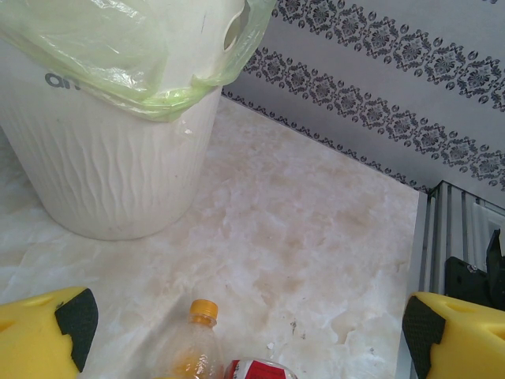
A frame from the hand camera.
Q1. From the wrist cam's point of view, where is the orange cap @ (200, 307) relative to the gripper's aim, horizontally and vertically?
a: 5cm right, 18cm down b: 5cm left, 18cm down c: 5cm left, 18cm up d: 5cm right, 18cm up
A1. b

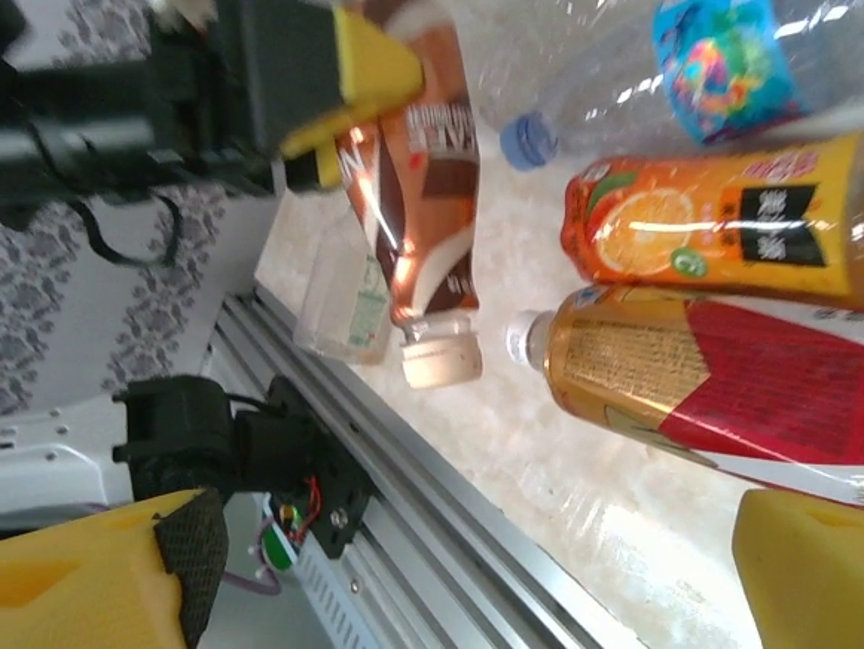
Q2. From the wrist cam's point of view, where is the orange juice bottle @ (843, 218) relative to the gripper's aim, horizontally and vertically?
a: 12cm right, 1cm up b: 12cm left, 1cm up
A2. a

